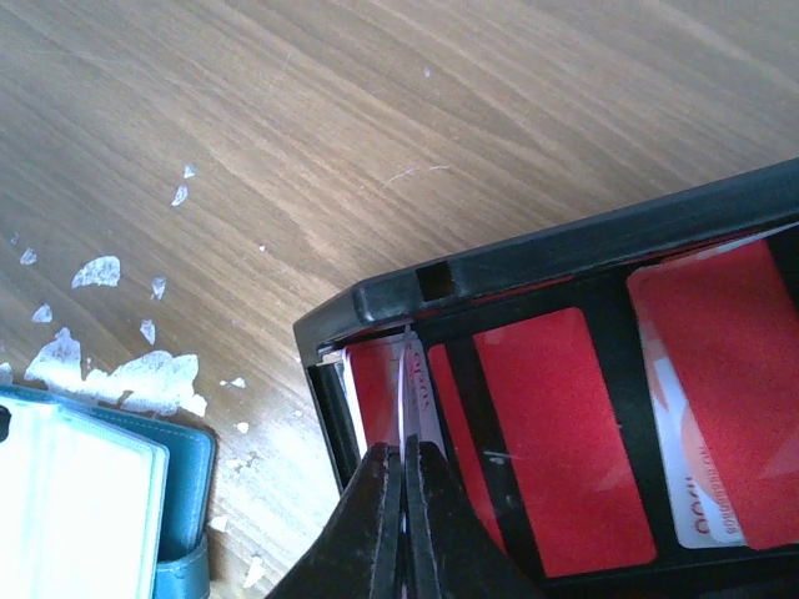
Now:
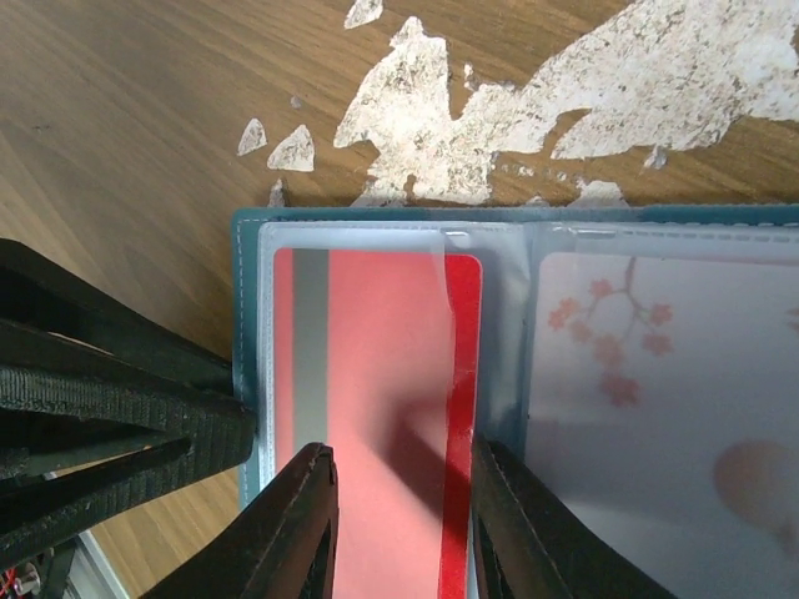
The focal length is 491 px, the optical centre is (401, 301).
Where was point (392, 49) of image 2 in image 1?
[55, 339]
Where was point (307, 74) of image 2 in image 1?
[11, 336]
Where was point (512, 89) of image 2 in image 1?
[106, 374]
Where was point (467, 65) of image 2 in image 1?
[88, 358]
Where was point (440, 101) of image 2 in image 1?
[76, 371]
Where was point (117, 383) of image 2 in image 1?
out of view
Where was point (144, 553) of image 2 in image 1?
out of view
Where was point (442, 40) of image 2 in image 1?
[78, 343]
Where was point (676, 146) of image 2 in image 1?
[161, 413]
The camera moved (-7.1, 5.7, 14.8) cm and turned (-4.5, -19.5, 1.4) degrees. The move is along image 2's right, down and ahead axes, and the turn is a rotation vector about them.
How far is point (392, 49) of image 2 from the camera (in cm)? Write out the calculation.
In image 1: (55, 339)
Lens distortion: small
With the camera's turn undone = (55, 339) rotated by (4.5, 19.5, -1.4) degrees = (264, 303)
Parallax in y = 303 - 49 = 254 px
Pixels from centre = 303 - 301 = 2 px
Depth = (focal length * move down - pixels from centre * move ahead) / parallax = (491 * 5.7 - 2 * 14.8) / 254 = (2798.7 - 29.6) / 254 = 2769.1 / 254 = 10.9 cm
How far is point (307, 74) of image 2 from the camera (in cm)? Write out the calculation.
In image 1: (11, 336)
Lens distortion: small
With the camera's turn undone = (11, 336) rotated by (4.5, 19.5, -1.4) degrees = (233, 300)
Parallax in y = 300 - 74 = 226 px
Pixels from centre = 300 - 301 = -1 px
Depth = (focal length * move down - pixels from centre * move ahead) / parallax = (491 * 5.7 - (-1) * 14.8) / 226 = (2798.7 - (-14.8)) / 226 = 2813.5 / 226 = 12.4 cm
